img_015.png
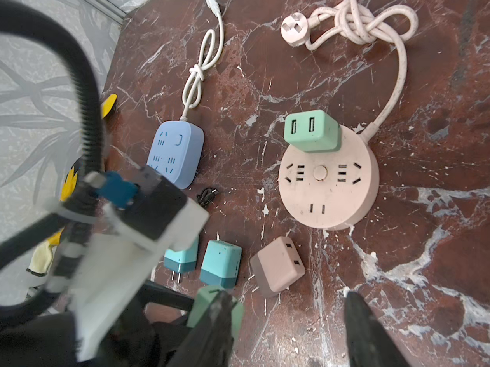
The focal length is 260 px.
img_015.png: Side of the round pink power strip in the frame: right.
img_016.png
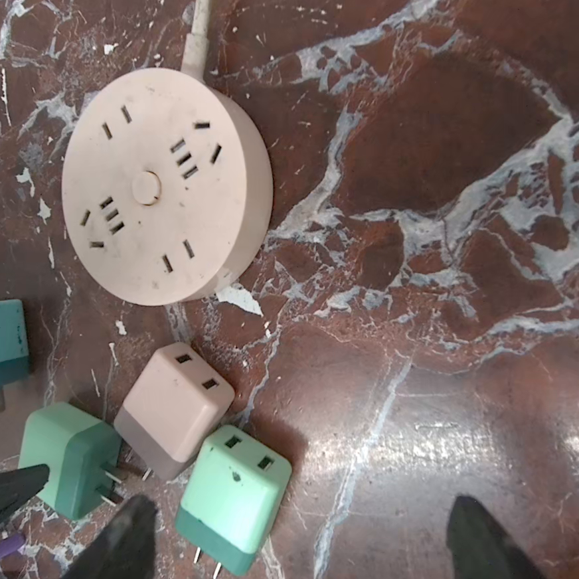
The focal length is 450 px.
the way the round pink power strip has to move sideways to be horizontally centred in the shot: right.
